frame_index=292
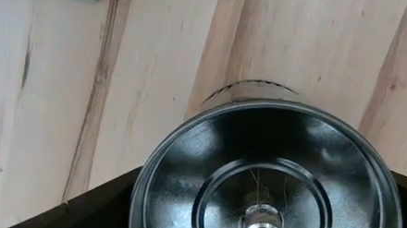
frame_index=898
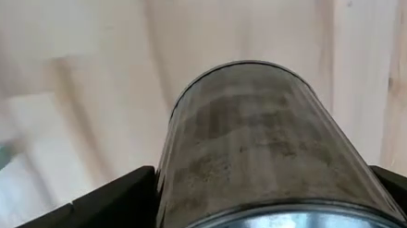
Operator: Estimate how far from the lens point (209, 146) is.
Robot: 3.2 in.
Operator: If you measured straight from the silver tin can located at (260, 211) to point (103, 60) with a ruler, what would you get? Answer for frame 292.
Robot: 4.8 in.
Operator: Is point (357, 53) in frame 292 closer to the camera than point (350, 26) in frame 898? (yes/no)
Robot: Yes.
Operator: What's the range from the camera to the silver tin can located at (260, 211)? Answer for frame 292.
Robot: 3.3 in.
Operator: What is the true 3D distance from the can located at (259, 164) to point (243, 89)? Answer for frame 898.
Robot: 1.6 in.
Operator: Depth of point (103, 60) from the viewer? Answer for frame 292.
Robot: 6.6 in.
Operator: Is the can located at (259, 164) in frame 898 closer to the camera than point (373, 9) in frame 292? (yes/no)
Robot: Yes.
